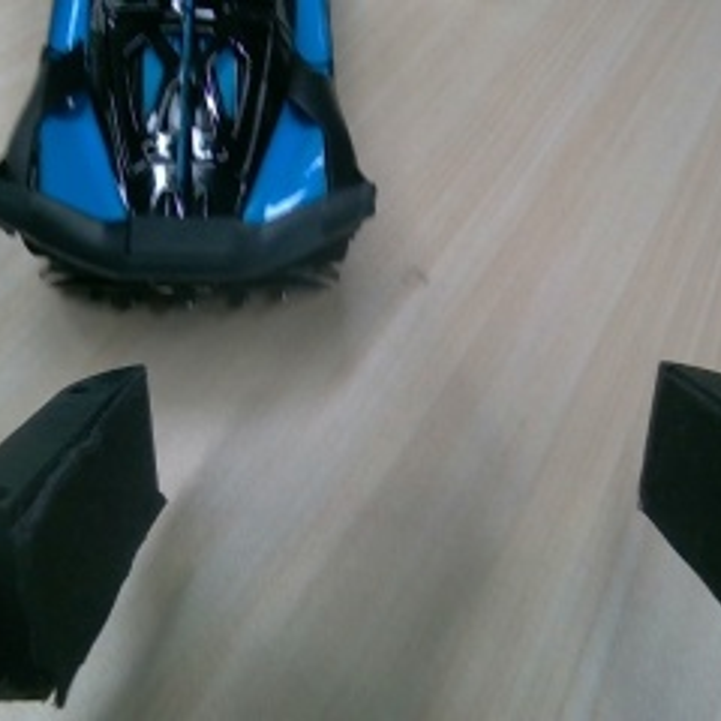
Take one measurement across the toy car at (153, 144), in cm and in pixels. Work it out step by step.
Physical size ≈ 6.4 cm
Endpoints: (10, 144), (349, 144)
Size in the image = 349 − 10 = 339 px
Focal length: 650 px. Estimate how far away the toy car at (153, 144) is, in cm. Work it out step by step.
Distance from the camera = focal length × physical size / size in the image = 650 × 6.4 / 339 = 12.3 cm
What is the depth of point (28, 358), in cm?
13.2
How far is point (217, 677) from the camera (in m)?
0.111
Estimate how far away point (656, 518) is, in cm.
9.2
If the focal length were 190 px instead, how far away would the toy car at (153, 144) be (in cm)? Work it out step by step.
Distance from the camera = focal length × physical size / size in the image = 190 × 6.4 / 339 = 3.6 cm
